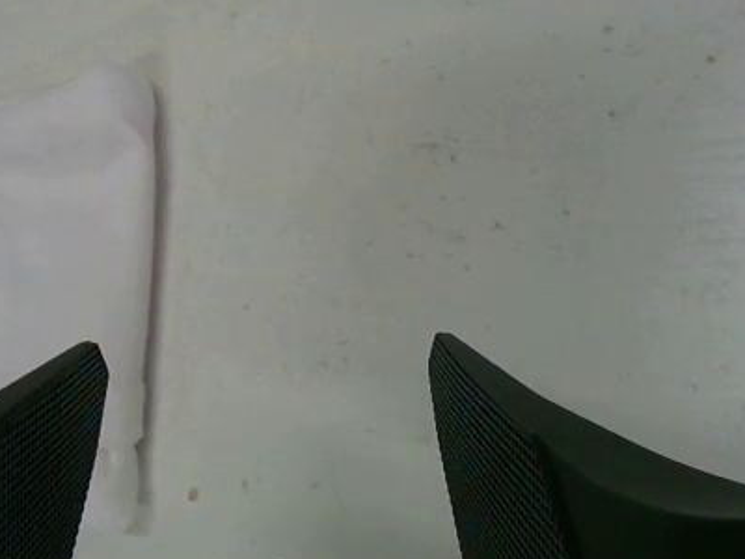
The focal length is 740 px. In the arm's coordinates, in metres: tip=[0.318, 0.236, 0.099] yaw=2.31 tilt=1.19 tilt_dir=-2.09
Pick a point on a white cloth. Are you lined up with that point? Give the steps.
White cloth: at (28, 243)
Spot straight below the gripper: (441, 370)
Offset right in the image ≈ -0.186 m
Offset up in the image ≈ 0.064 m
Image right, in the arm's axes = (cos(yaw), sin(yaw)) = (cos(2.31), sin(2.31)) = (-0.674, 0.739)
Image up, in the arm's axes = (-sin(yaw), cos(yaw)) = (-0.739, -0.674)
Move = offset right × image right + offset up × image up = -0.186 × (-0.674, 0.739) + 0.064 × (-0.739, -0.674) = (0.078, -0.181) m
Target = tip + move = (0.318, 0.236) + (0.078, -0.181) = (0.396, 0.055) m
Length of the move = √(0.078² + (-0.181)²) = 0.197 m
Lined up (within 0.02 m)? 0.197 ≥ 0.02, so no
